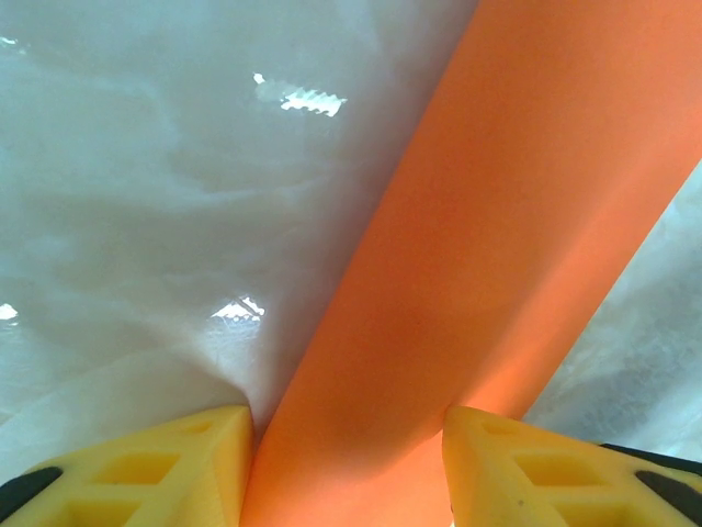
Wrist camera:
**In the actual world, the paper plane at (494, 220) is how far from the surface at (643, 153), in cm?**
Around 4.0 cm, point to point.

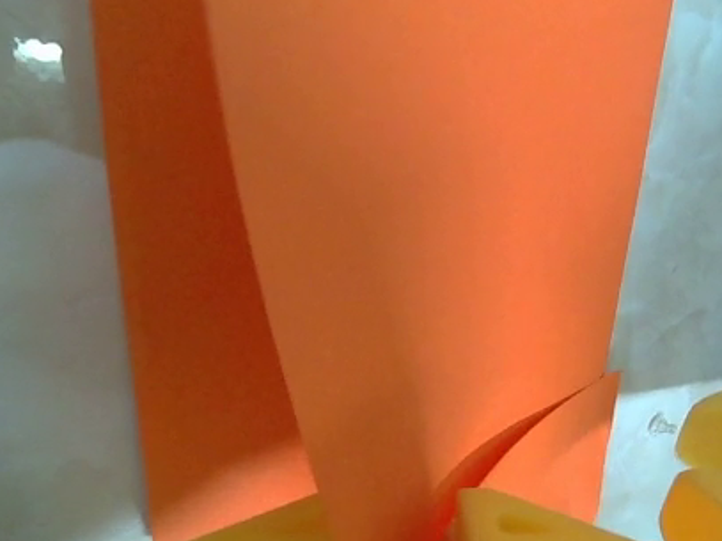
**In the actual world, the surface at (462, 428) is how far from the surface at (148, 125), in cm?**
Around 6.9 cm, point to point.

